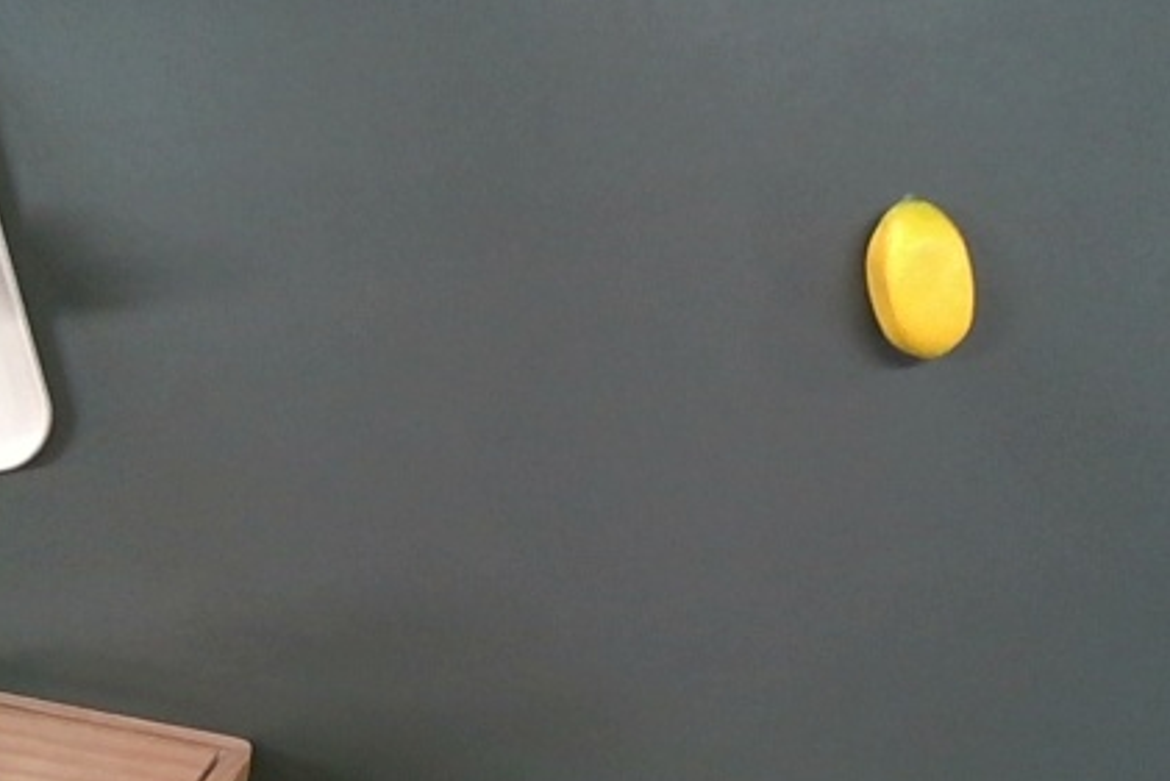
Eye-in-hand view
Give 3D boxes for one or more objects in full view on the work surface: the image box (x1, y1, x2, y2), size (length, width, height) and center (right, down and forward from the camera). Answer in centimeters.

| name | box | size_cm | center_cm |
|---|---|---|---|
| yellow lemon | [864, 197, 975, 359] | [8.4, 5.0, 4.0] | [17.5, -6.0, 57.4] |

